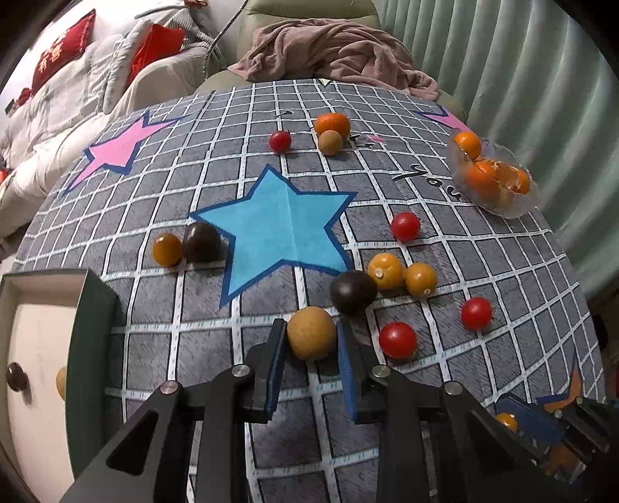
Q: Identify the one closer to the camera: the orange located at column 332, row 123 or the dark plum located at column 353, row 292. Format: JSON
A: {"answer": "dark plum"}
Q: What's the minimum gripper opening that fits around the dark plum located at column 353, row 292? In metres, please. Format: JSON
A: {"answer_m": 0.025}
Q: is the tan round fruit located at column 311, row 332 thinner than 0.05 m across
Format: JSON
A: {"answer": true}
